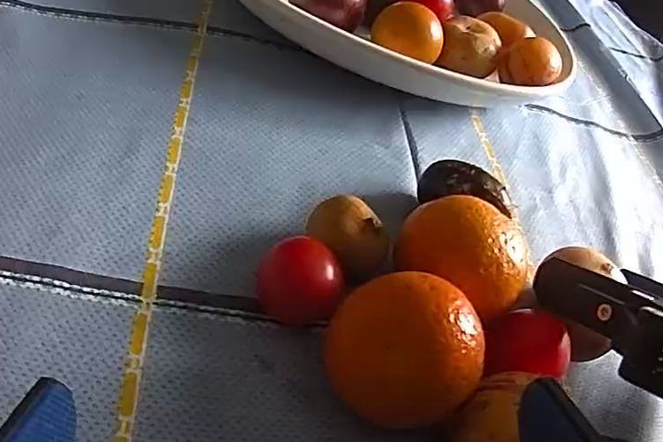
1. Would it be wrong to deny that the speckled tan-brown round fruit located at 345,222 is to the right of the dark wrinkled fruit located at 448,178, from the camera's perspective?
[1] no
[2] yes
[1] no
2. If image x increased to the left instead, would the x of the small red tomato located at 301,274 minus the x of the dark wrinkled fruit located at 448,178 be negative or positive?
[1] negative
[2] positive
[2] positive
